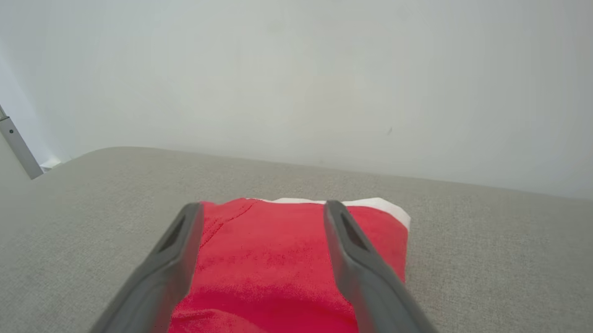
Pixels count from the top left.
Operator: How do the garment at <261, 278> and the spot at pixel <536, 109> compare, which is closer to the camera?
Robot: garment at <261, 278>
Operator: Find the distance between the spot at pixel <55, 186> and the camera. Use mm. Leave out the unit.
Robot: 510
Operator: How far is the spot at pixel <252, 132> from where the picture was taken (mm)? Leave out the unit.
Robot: 627
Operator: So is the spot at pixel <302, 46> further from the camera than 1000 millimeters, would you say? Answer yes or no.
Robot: no
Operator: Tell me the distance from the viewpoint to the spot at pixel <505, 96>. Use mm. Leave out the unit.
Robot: 431
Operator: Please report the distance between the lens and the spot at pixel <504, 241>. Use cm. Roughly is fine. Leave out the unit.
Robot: 27
